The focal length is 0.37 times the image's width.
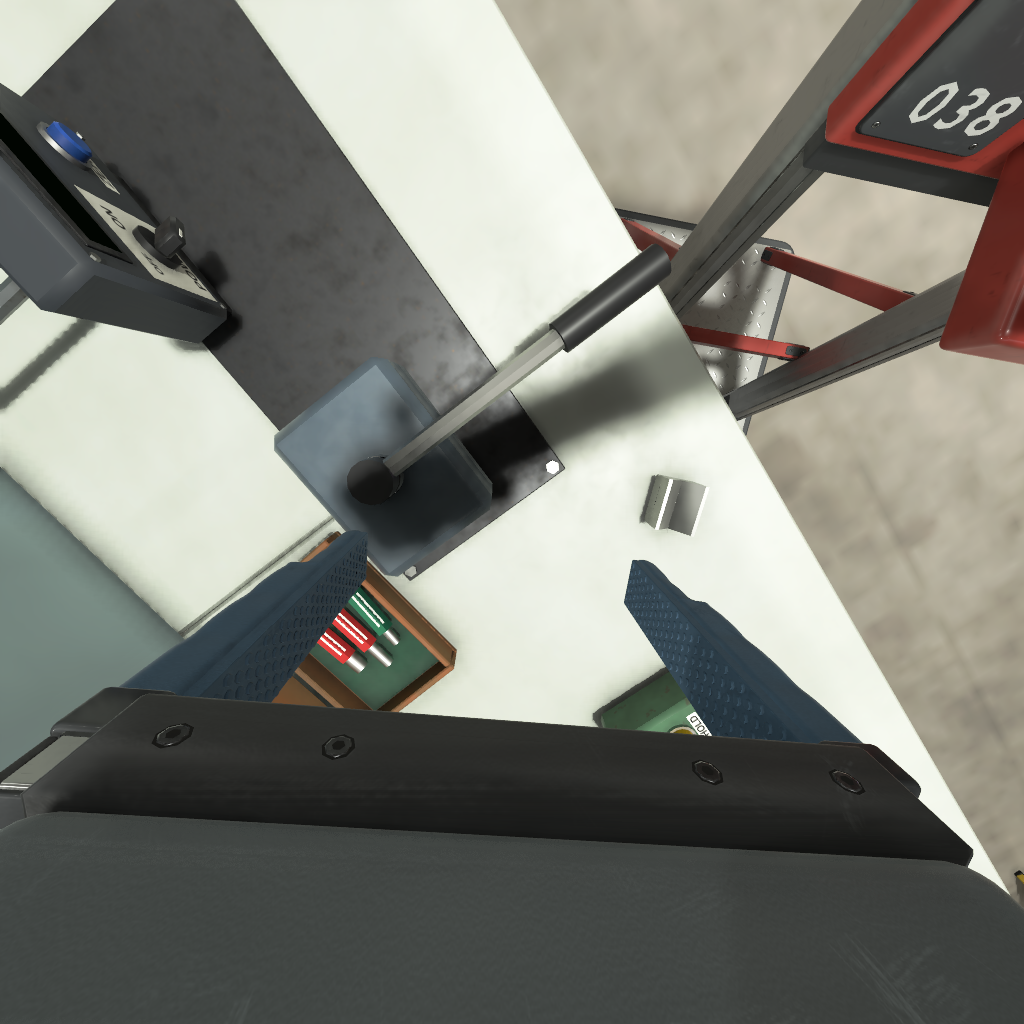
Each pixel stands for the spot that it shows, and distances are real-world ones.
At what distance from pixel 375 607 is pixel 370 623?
0.78 inches

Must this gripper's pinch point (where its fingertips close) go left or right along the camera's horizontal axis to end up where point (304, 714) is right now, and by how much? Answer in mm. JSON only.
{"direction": "left", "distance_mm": 29}

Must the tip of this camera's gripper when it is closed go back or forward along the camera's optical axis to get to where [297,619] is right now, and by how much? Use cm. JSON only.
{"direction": "back", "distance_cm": 7.9}

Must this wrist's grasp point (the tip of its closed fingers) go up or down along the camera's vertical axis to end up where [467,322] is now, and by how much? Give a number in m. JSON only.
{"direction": "up", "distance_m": 0.238}

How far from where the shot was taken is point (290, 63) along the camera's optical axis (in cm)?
40.1

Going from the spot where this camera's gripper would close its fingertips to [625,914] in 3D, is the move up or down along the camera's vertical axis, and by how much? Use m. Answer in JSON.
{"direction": "down", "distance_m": 0.016}

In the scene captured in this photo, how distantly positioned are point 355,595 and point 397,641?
0.08m

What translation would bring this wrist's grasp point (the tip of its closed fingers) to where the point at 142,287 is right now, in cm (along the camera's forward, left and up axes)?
(10.2, 26.7, 19.4)

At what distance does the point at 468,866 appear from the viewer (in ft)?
0.16

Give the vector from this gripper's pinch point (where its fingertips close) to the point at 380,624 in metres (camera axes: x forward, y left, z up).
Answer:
(0.307, 0.156, -0.110)

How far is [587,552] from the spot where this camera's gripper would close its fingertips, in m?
0.34

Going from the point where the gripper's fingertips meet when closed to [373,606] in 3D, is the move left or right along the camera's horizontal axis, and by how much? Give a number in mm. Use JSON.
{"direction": "left", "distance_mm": 165}

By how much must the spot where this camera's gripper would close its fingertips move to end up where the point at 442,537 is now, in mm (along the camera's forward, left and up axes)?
(213, 64, 2)

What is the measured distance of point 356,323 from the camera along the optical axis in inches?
17.79

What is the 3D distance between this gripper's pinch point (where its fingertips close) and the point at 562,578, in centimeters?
34.5

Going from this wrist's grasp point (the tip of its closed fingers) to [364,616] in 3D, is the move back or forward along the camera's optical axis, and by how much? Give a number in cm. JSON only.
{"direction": "forward", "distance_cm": 30.3}

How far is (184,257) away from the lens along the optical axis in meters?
0.42

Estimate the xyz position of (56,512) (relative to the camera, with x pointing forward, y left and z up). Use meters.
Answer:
(0.493, 0.538, -0.001)

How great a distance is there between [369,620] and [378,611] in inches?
0.57

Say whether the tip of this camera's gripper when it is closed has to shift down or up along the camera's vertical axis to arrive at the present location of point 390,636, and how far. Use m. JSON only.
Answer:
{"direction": "down", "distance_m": 0.128}
